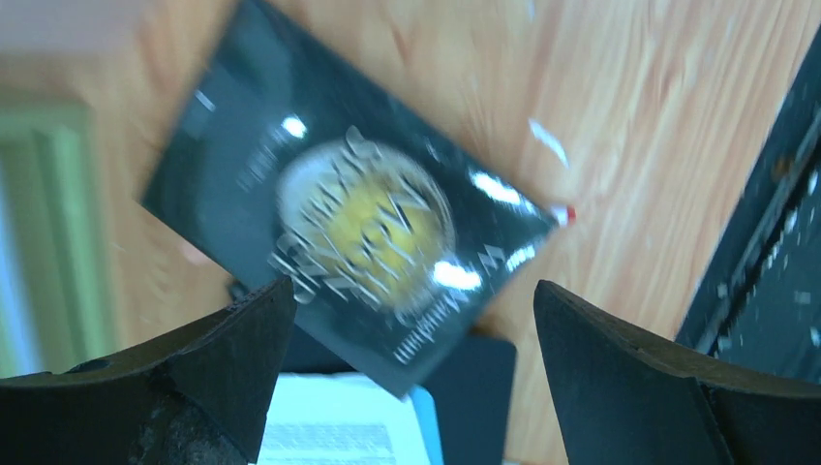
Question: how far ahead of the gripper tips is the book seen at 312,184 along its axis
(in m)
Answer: 0.095 meters.

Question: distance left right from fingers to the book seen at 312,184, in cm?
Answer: Left: 6.0 centimeters.

